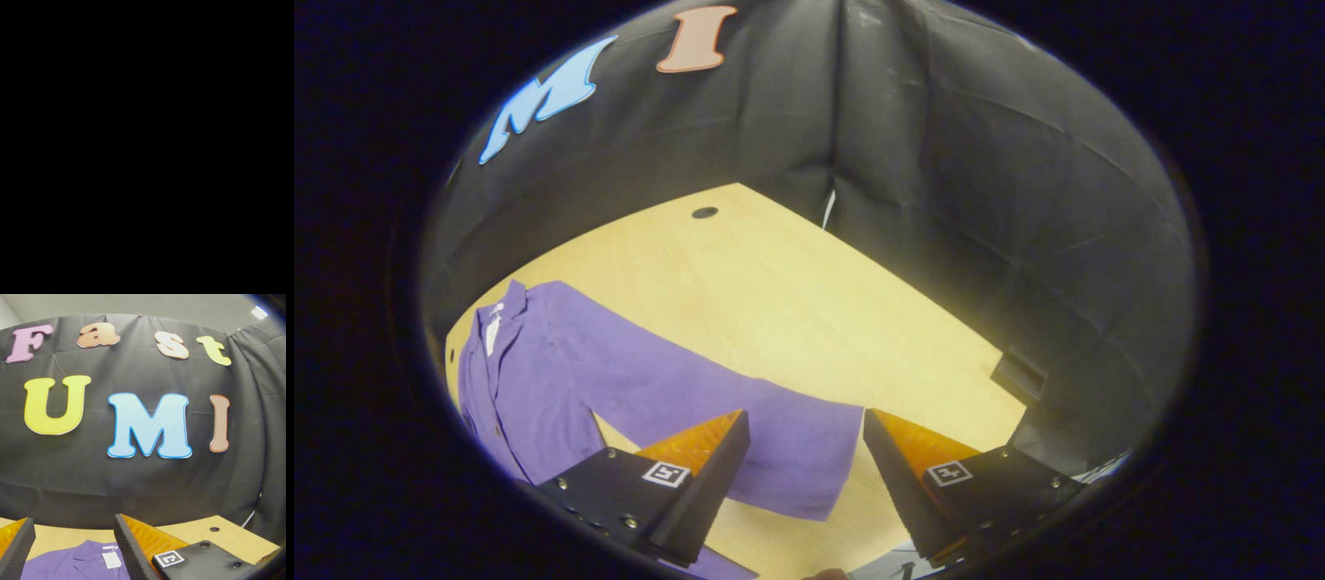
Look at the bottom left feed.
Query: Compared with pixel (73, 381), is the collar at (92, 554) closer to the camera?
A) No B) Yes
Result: B
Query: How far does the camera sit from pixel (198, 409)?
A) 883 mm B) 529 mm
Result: A
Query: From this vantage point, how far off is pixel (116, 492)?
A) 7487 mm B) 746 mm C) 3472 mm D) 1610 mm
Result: B
